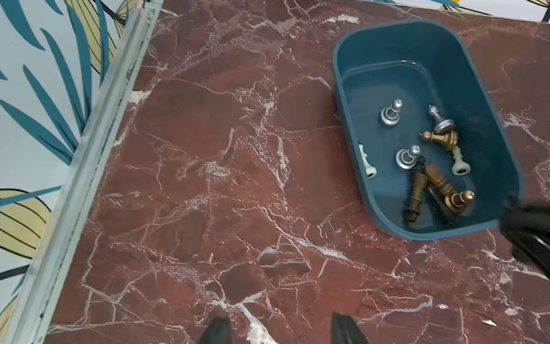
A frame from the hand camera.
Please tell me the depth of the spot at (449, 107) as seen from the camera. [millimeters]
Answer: It's about 391 mm away.
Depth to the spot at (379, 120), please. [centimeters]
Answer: About 39.8 cm from the camera.
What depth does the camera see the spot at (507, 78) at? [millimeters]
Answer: Its depth is about 420 mm.
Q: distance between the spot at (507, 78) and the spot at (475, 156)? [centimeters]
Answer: Around 15.2 cm, point to point.
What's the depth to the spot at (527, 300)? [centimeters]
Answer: 33.6 cm, roughly.
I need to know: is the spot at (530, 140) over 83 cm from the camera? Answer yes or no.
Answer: no
